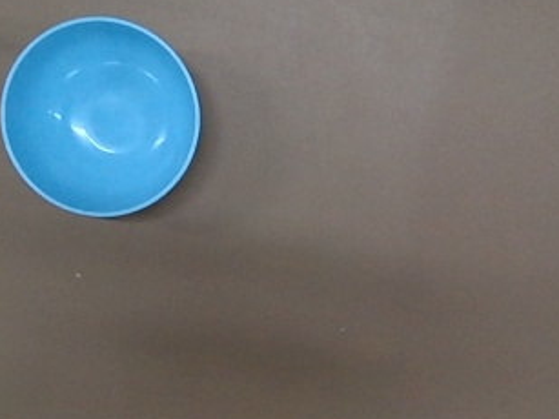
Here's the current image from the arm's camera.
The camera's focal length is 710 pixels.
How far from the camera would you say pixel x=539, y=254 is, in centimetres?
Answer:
54.3 centimetres
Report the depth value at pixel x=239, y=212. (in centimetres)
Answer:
54.0 centimetres
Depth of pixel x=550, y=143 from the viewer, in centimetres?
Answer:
53.2 centimetres
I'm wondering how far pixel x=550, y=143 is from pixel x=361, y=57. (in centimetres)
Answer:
15.9 centimetres
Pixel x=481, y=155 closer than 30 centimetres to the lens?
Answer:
No
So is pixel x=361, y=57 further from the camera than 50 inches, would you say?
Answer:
No
